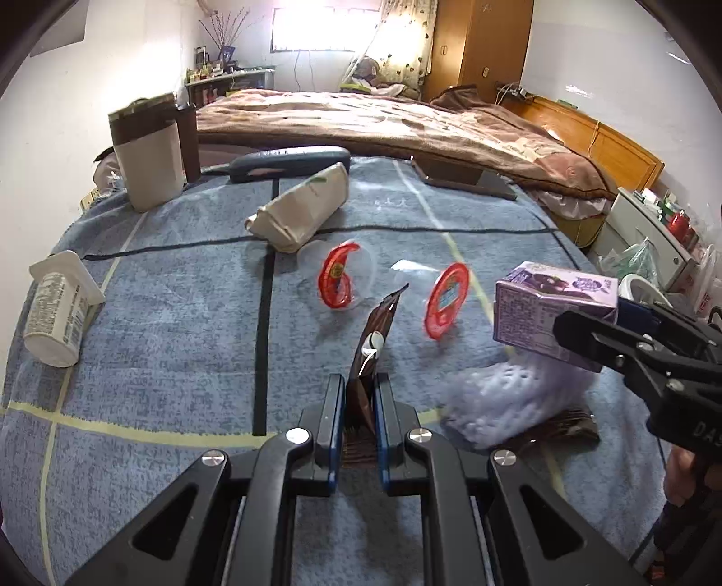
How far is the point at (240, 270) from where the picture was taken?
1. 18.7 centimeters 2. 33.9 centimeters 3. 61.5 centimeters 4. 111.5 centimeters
1.
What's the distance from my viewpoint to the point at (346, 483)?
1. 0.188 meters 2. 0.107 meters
2.
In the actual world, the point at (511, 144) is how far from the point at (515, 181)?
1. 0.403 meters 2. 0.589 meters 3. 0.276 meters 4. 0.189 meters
2.
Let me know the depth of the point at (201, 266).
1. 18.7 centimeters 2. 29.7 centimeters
1.
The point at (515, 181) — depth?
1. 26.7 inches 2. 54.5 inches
1.
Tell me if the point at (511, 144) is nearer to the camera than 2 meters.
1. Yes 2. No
1.
